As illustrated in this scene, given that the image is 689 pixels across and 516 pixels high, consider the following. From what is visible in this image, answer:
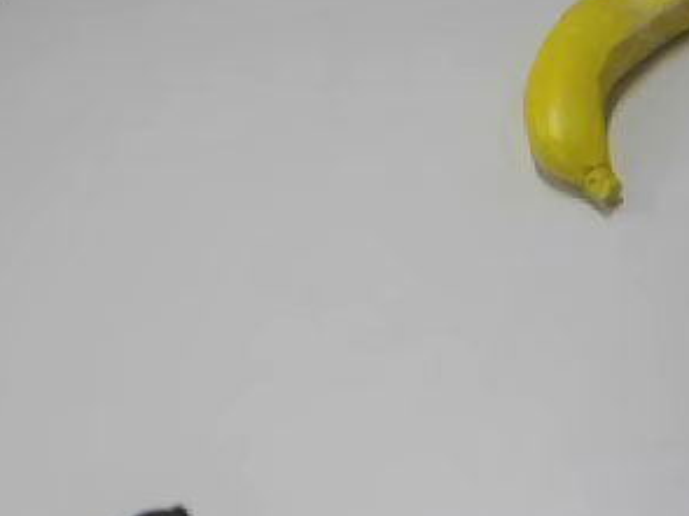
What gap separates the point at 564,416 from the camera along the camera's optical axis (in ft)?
1.25

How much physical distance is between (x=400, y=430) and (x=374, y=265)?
0.08 m

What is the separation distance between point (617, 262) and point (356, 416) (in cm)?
11.4

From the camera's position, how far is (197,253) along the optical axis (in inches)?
18.11

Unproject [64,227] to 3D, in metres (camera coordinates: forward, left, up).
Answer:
(0.481, 0.114, 0.012)

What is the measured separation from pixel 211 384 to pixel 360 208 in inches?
3.82

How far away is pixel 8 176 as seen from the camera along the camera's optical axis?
507mm

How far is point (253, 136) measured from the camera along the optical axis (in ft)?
1.65

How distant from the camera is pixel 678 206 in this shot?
0.43 meters

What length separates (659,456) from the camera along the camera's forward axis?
1.198ft

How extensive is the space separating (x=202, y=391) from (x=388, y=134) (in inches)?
5.65

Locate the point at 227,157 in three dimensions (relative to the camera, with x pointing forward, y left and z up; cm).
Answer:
(49.5, 4.9, 4.3)

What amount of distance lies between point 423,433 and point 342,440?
2.8cm

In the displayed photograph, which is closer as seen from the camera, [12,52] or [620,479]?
[620,479]

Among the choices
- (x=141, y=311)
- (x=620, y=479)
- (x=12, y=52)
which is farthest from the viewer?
(x=12, y=52)

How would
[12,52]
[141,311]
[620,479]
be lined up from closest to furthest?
[620,479]
[141,311]
[12,52]

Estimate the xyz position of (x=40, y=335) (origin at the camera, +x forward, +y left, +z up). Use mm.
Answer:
(444, 114, -29)

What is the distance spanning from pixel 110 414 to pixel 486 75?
0.22m

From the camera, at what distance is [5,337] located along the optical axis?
0.45 metres

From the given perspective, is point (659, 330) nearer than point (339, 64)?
Yes

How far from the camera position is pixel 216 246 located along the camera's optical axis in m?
0.46

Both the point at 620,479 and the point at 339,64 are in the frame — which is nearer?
the point at 620,479

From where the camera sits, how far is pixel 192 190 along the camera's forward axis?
485mm
